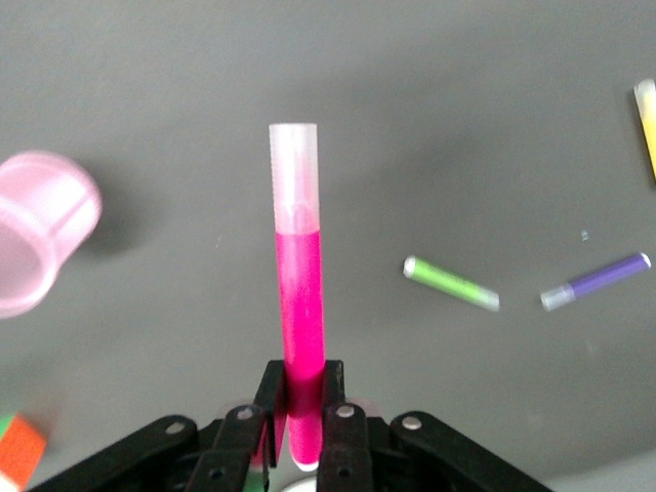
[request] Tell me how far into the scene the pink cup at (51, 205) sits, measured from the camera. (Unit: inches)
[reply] 11 inches
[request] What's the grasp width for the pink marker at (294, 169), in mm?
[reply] 14 millimeters
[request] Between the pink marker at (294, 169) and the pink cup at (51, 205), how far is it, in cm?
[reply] 26 centimeters
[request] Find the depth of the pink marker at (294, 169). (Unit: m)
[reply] 0.12 meters
